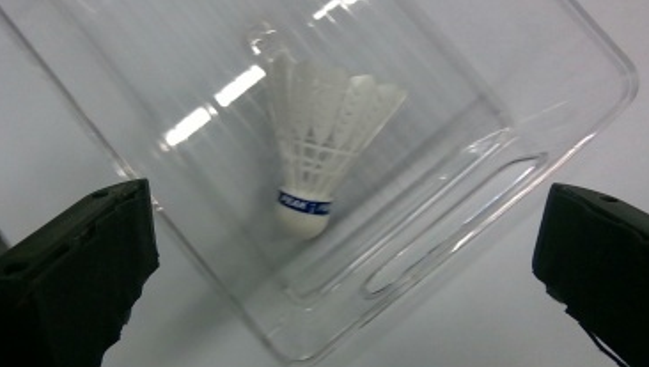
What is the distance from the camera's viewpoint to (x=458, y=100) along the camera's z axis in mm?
210

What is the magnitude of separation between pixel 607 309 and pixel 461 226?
0.134 metres

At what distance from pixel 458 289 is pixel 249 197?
0.396 ft

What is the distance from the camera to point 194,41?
207 mm

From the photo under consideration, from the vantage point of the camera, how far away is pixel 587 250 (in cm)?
7.8

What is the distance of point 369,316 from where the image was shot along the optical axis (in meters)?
0.203

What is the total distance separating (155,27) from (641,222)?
0.222 m

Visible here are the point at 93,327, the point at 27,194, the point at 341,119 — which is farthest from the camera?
the point at 27,194

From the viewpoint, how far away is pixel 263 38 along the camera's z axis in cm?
20.8

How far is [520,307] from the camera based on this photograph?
8.12 inches

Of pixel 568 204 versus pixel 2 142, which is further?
pixel 2 142

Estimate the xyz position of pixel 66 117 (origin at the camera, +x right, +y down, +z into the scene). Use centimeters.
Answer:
(-14.0, -3.6, 20.2)

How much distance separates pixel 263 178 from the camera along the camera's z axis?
20.5cm

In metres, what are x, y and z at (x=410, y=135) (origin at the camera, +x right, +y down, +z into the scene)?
(0.046, -0.026, 0.208)

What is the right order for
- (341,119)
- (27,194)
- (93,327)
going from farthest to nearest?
(27,194) > (341,119) > (93,327)

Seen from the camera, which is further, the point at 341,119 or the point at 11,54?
the point at 11,54

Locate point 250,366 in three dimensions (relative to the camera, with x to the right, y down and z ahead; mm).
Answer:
(-39, 96, 200)

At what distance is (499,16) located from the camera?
0.213 metres

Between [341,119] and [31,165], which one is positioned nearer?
[341,119]

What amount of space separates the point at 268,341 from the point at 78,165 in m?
0.138

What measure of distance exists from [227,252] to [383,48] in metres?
0.138

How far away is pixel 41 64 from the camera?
0.203 metres

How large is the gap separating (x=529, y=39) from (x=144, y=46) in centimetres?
21.0
